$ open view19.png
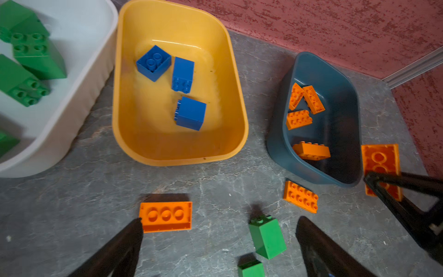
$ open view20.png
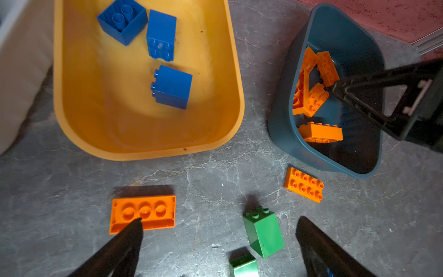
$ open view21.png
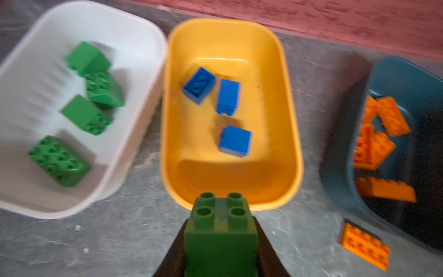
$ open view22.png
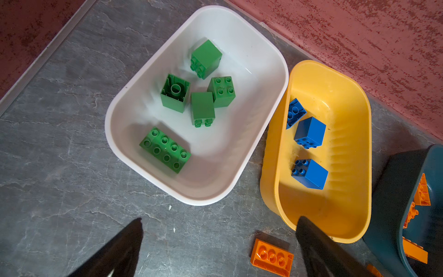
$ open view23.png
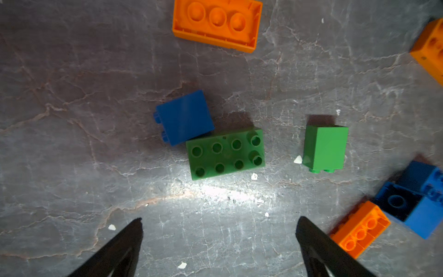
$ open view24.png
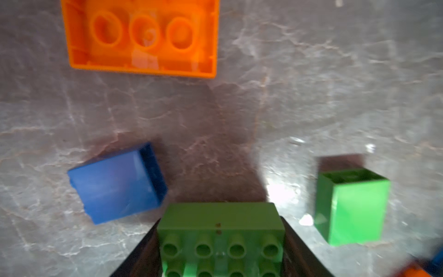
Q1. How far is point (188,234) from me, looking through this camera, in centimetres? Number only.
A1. 7.8

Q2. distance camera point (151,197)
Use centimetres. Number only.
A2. 8.3

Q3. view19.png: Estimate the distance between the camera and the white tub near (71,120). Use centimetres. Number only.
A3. 17.5

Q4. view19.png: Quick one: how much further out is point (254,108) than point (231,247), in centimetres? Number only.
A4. 9.7

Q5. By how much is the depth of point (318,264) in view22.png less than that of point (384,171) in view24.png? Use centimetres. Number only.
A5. 2.4

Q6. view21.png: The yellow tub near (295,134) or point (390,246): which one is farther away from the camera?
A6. point (390,246)

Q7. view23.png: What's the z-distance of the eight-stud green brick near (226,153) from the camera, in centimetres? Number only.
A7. 12.8

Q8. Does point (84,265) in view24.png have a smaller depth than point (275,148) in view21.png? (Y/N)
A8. Y

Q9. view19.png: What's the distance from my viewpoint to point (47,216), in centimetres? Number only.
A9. 17.4

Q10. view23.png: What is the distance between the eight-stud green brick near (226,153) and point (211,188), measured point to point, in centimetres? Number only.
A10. 4.4

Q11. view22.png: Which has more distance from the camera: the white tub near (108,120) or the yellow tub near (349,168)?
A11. yellow tub

